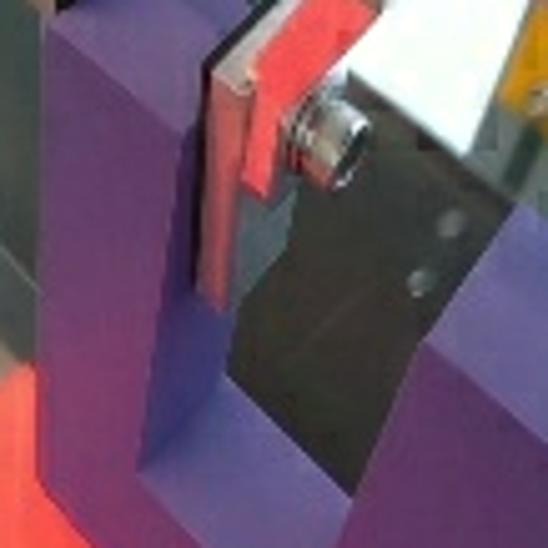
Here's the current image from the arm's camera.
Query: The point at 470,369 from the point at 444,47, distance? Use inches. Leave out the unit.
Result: 10.0
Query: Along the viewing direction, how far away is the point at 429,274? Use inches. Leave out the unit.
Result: 11.7
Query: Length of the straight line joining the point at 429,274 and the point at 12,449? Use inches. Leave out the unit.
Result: 6.3
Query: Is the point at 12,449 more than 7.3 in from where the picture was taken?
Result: Yes.
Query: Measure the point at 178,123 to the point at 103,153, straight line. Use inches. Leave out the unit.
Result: 0.7
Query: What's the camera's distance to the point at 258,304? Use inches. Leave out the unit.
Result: 13.2
